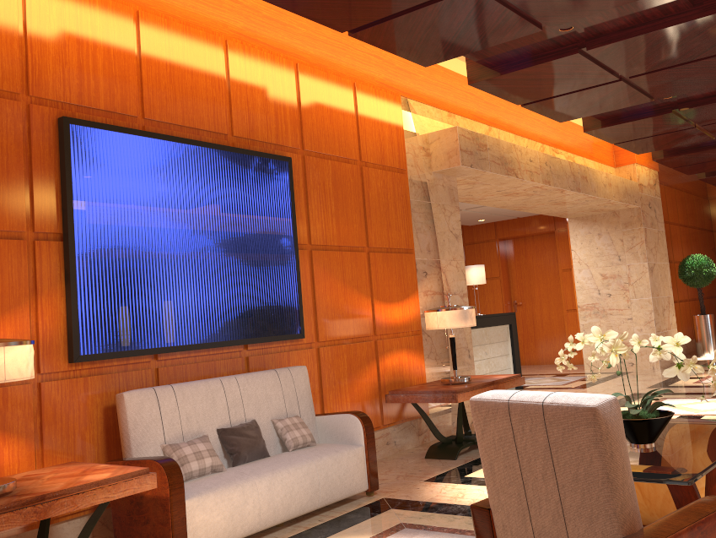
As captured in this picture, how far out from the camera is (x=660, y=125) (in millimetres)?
9015

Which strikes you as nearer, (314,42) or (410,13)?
(410,13)

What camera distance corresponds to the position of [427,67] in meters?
8.08

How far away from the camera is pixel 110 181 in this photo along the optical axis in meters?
4.65

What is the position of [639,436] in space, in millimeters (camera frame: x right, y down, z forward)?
(1384, 819, 3680)

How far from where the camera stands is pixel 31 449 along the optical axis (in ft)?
13.6

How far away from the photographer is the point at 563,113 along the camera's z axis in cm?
807

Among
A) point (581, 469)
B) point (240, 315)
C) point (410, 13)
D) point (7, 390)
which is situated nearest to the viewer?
point (581, 469)

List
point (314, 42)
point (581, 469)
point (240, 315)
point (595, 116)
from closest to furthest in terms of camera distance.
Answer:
point (581, 469) < point (240, 315) < point (314, 42) < point (595, 116)

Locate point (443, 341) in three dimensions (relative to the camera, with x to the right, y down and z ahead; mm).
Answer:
(882, 749, 7746)

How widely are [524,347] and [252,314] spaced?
11.2 m

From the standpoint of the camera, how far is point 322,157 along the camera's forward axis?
6456 millimetres

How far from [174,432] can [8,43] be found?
2.45 meters

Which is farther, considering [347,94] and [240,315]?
[347,94]

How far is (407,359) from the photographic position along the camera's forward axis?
7.12 m

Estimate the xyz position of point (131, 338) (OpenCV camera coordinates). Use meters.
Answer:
(-1.40, 0.43, 4.66)

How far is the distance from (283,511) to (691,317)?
1338cm

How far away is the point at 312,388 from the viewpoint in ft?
19.7

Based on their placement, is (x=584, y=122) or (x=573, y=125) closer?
(x=584, y=122)

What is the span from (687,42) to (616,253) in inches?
283

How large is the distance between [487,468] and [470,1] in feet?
11.3

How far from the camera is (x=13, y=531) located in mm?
4044

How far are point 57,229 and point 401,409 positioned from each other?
12.0ft
